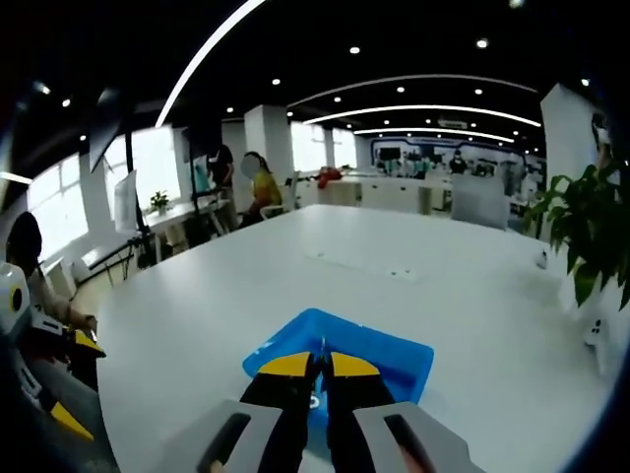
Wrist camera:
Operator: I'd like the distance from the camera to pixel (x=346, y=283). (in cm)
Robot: 41.1 centimeters
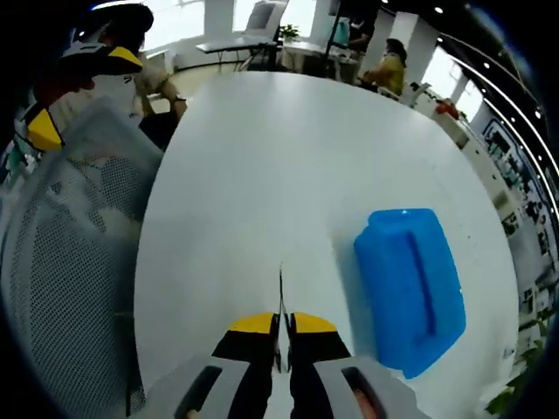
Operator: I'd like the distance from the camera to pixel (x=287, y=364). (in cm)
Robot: 13.2 centimeters
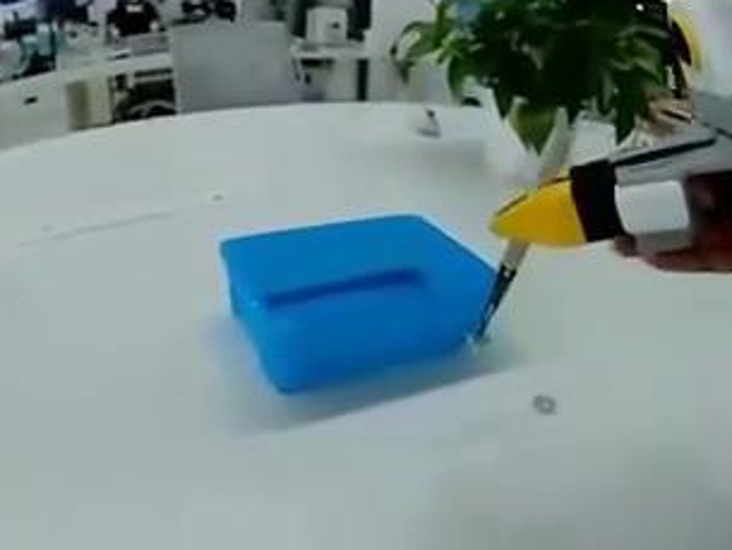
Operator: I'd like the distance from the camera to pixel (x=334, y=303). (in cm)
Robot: 38.2 centimeters
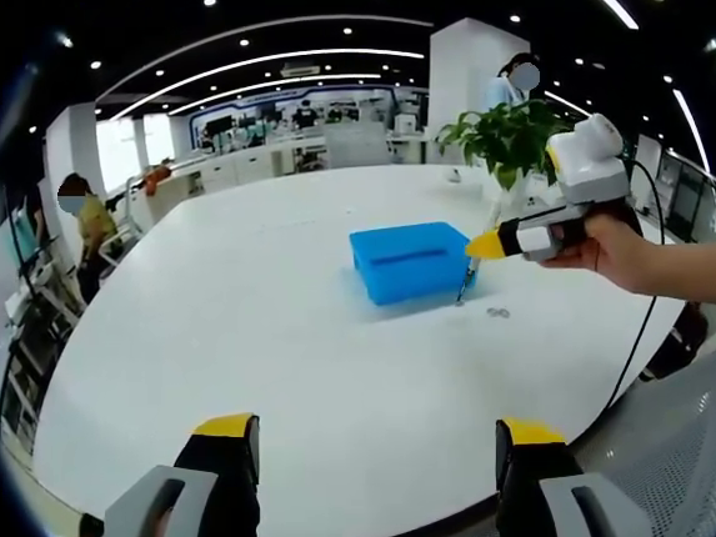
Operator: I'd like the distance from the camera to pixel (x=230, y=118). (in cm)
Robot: 383.5 centimeters
